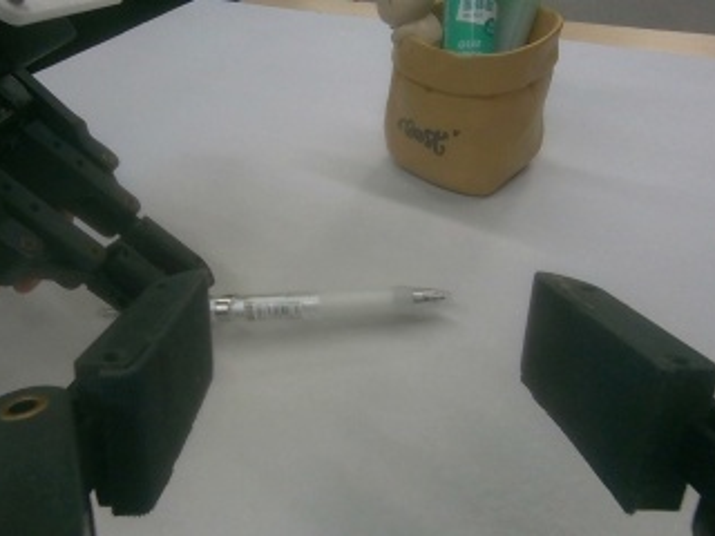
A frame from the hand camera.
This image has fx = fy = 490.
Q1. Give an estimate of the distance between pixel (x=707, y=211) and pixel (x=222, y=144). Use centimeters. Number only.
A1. 28.4

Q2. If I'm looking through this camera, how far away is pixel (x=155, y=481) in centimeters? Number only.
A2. 6.9

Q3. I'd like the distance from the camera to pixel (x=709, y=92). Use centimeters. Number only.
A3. 32.5

